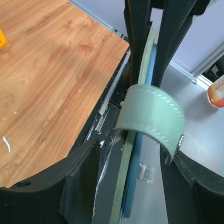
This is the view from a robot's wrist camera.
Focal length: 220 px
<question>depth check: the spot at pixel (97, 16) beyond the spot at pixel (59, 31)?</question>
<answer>yes</answer>
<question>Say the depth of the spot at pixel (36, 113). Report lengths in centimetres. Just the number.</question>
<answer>48.8</answer>
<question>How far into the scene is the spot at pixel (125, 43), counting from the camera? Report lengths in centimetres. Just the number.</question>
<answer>79.3</answer>
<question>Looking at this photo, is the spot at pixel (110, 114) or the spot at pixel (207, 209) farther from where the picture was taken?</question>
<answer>spot at pixel (110, 114)</answer>
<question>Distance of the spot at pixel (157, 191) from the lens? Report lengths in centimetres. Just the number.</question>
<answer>52.0</answer>
